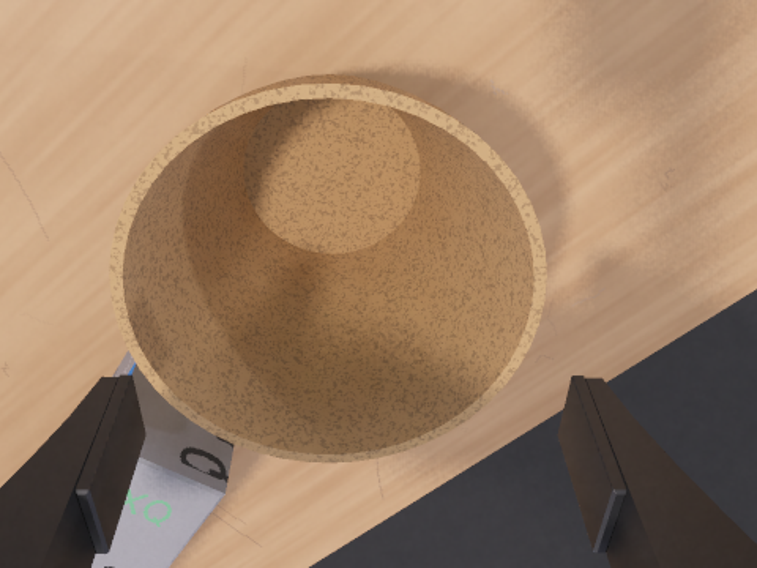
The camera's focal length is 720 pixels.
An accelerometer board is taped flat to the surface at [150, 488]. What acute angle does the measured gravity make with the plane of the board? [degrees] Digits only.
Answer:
90
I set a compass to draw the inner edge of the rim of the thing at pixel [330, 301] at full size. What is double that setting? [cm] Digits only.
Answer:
8.4
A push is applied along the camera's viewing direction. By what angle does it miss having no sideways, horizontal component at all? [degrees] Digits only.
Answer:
30
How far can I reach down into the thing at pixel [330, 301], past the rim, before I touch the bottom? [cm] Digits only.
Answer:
7.2
